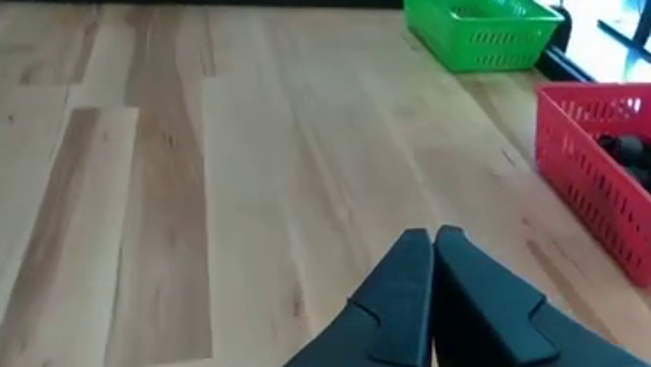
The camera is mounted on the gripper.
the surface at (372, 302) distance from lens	7.2 centimeters
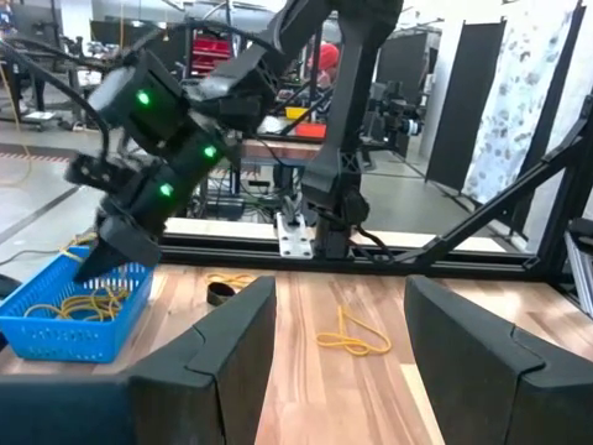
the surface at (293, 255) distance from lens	61.2 centimeters
